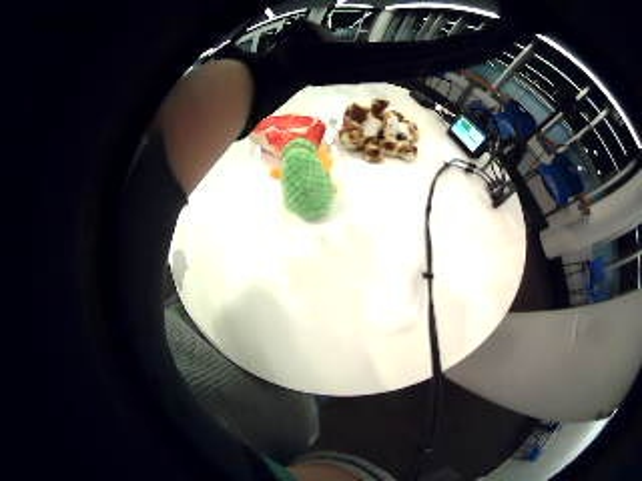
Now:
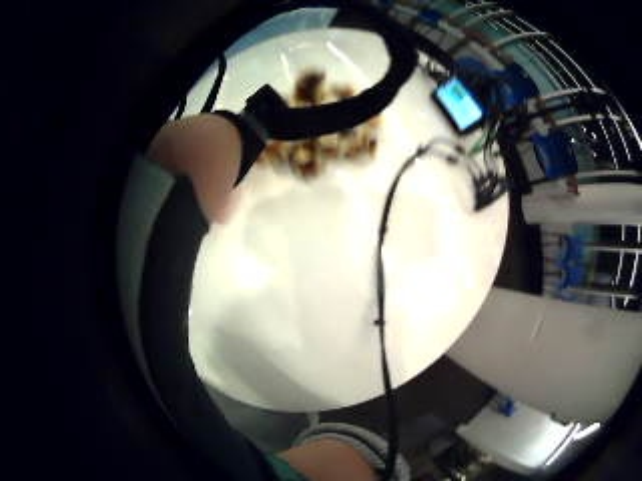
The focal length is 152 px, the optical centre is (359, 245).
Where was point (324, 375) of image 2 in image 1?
[366, 336]
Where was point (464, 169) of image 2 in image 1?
[479, 177]
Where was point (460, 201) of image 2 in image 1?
[480, 200]
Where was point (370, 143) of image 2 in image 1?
[413, 149]
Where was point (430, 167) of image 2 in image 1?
[453, 173]
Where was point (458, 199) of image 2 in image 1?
[478, 199]
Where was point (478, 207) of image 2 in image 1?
[495, 205]
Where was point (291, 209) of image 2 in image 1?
[362, 176]
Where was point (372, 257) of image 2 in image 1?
[419, 217]
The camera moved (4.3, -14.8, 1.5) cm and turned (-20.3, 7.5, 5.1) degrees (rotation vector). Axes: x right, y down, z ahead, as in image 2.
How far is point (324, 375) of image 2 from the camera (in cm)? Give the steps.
In image 1: (366, 336)
Lens distortion: too large to triangulate
Estimated depth ~ 17.5 cm
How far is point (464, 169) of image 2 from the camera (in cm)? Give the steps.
In image 1: (479, 177)
Lens distortion: too large to triangulate
Estimated depth ~ 24.9 cm
